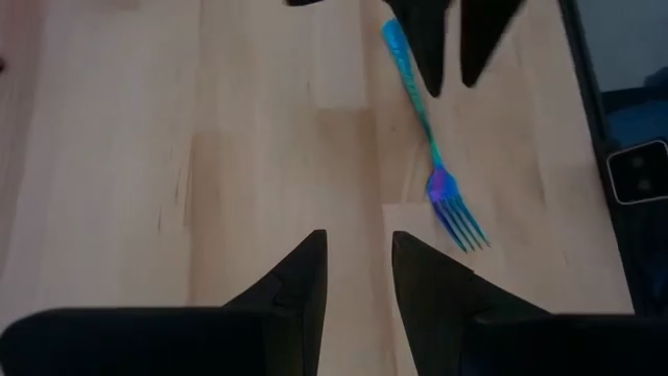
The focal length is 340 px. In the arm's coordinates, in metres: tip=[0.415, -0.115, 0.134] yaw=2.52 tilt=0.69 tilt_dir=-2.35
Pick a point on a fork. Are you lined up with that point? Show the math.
Fork: at (453, 213)
Where the gripper would land if lowered vertically: (327, 280)
Offset right in the picture ≈ 0.097 m
Offset up in the picture ≈ 0.050 m
Picture right, in the arm's axes = (cos(yaw), sin(yaw)) = (cos(2.52), sin(2.52)) = (-0.813, 0.582)
Picture up, in the arm's axes = (-sin(yaw), cos(yaw)) = (-0.582, -0.813)
Move = offset right × picture right + offset up × picture up = 0.097 × (-0.813, 0.582) + 0.050 × (-0.582, -0.813) = (-0.108, 0.016) m
Goal = tip + move = (0.415, -0.115) + (-0.108, 0.016) = (0.307, -0.099) m
Distance to move = √((-0.108)² + 0.016²) = 0.109 m
Lined up (within 0.02 m)? 0.109 ≥ 0.02, so no
